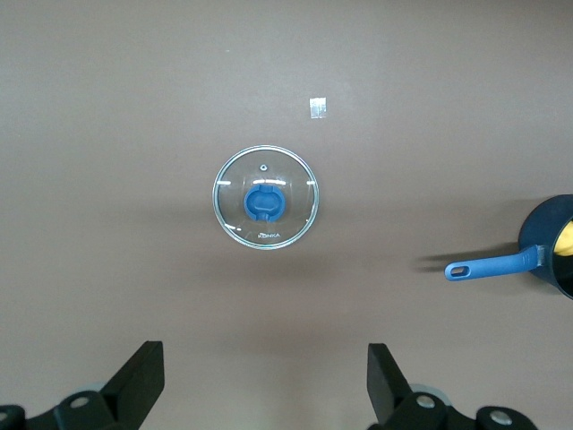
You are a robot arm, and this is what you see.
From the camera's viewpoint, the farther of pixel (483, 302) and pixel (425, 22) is pixel (483, 302).
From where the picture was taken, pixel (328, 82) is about 0.54m away.
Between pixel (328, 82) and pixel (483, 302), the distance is 0.48m.
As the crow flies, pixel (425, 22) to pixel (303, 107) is 0.22m.
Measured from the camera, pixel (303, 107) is 0.54m away.
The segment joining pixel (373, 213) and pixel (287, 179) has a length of 0.16m.
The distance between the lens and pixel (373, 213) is 0.58m.
